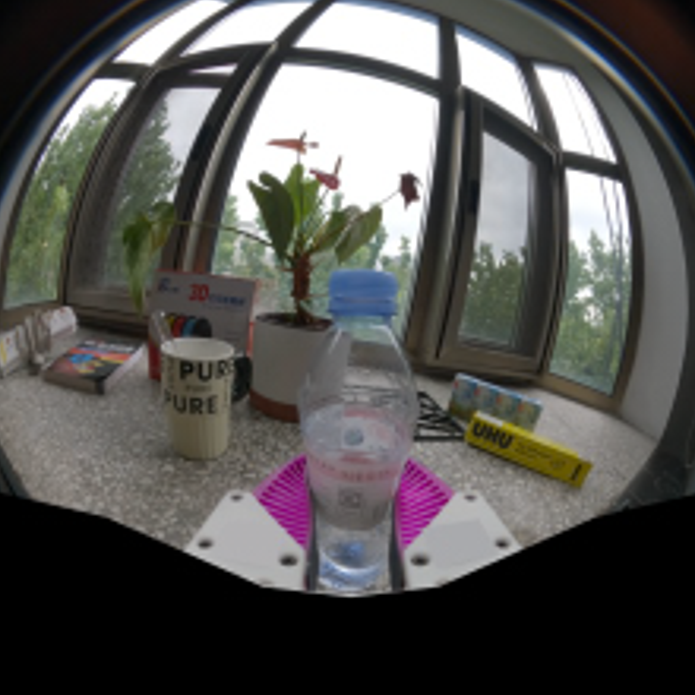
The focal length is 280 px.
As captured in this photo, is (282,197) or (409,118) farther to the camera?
(409,118)

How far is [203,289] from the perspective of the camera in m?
0.42

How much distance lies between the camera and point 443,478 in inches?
12.93

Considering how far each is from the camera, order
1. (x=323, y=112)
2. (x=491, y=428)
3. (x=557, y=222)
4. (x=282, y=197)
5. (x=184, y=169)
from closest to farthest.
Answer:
(x=282, y=197) < (x=491, y=428) < (x=184, y=169) < (x=323, y=112) < (x=557, y=222)

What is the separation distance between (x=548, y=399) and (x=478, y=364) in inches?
13.22

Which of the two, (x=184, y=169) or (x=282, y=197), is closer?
(x=282, y=197)

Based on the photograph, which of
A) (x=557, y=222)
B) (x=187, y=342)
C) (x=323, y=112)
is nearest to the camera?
(x=187, y=342)

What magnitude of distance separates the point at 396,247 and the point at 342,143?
0.39 metres

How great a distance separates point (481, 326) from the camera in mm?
916

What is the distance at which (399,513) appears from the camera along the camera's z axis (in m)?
0.09

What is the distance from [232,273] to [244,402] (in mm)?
462

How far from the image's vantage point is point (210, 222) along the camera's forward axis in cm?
66.8

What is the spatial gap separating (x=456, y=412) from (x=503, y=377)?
55.0cm

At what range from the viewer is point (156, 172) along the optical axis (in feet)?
1.90

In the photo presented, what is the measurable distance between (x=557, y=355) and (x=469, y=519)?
125.3cm

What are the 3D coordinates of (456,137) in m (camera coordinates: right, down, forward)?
(0.367, -0.713, 0.671)

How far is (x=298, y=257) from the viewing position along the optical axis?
45.1 centimetres

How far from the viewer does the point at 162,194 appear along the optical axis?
1.996ft

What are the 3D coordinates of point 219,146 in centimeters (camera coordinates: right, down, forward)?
(-37.1, -57.6, 56.5)

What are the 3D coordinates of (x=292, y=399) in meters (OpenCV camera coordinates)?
(-0.085, 0.080, 0.413)

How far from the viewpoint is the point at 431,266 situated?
826 millimetres

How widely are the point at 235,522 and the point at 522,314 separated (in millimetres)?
1157
